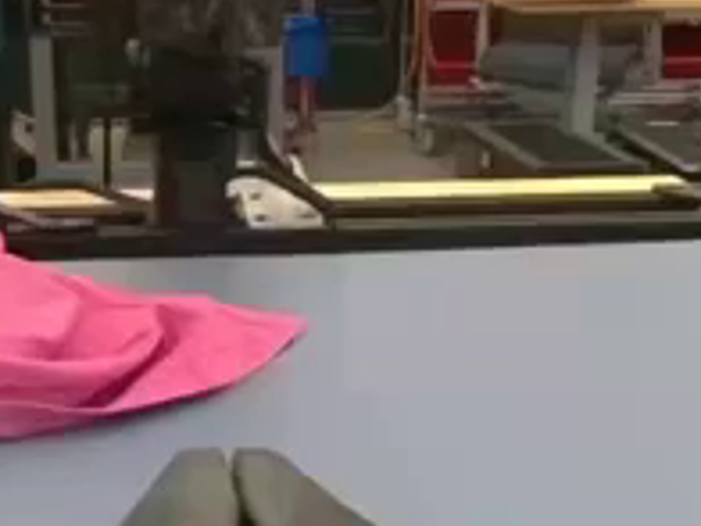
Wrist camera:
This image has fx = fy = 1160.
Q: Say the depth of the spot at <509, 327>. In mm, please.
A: 653 millimeters.
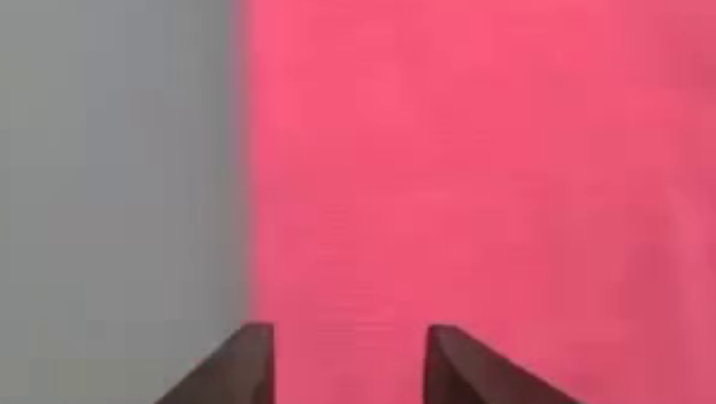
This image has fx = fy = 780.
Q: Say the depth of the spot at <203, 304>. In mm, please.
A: 165 millimeters.
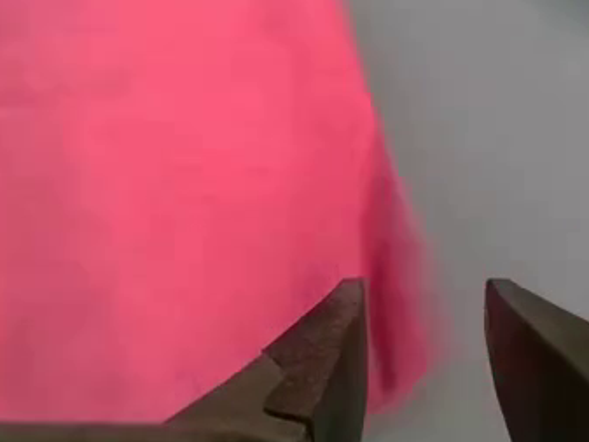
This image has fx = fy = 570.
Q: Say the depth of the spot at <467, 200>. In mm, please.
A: 184 millimeters.
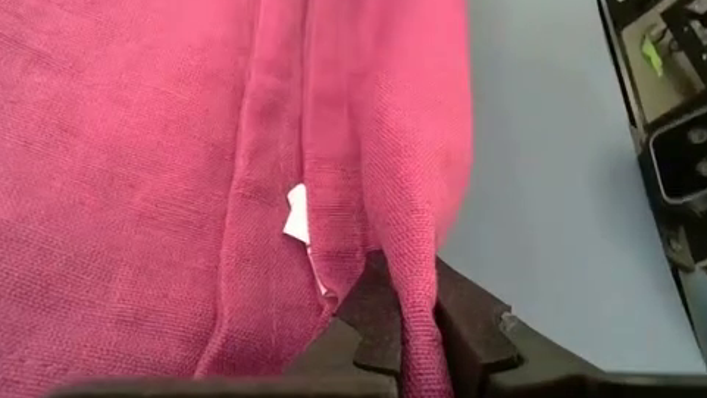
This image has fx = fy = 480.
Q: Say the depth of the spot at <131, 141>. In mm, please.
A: 121 millimeters.
